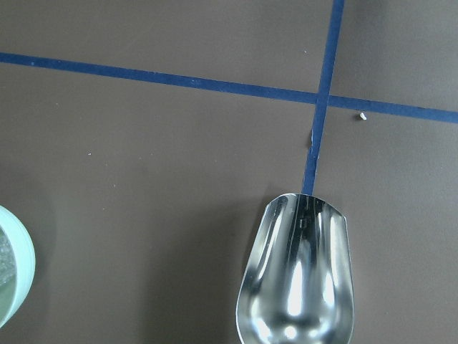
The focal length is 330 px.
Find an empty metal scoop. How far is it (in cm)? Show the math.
Pixel: (300, 280)
Edges: (245, 268), (351, 268)
Span in pixels = 351 − 245 = 106 px
True span ≈ 9.2 cm
Depth = focal length × true span ÷ span in pixels = 330 × 9.2 ÷ 106 = 28.6 cm
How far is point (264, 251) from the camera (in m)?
0.291
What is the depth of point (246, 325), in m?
0.282
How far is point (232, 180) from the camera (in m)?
0.315
